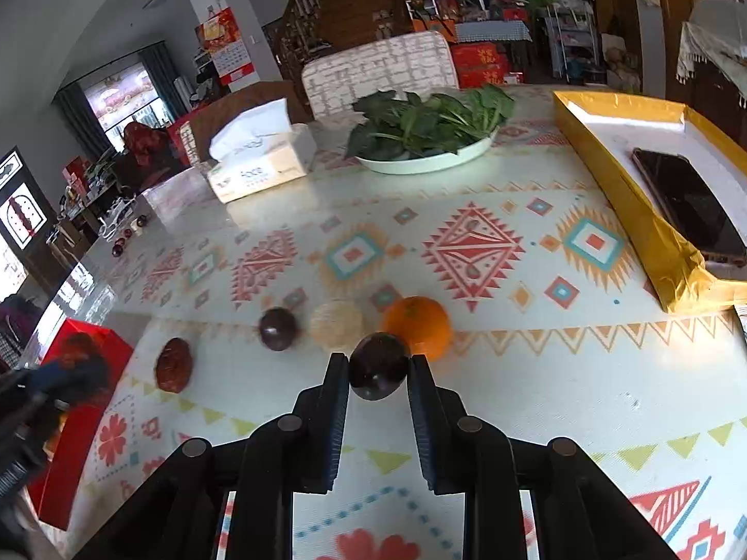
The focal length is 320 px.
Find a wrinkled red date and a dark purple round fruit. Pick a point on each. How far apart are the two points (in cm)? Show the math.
Wrinkled red date: at (173, 363), depth ≈ 19.2 cm
Dark purple round fruit: at (377, 372), depth ≈ 11.3 cm
Gap in the image plane ≈ 15.1 cm
Depth gap = 19.2 - 11.3 = 7.9 cm
Total distance = sqrt(gap in the image plane^2 + depth gap^2) = sqrt(15.1^2 + 7.9^2) = 17.0 cm
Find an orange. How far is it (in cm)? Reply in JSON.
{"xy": [421, 324], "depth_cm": 14.9}
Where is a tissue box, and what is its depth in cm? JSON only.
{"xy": [256, 167], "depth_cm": 37.0}
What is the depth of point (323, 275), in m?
0.24
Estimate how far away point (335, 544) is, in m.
0.11
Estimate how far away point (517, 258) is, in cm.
19.4
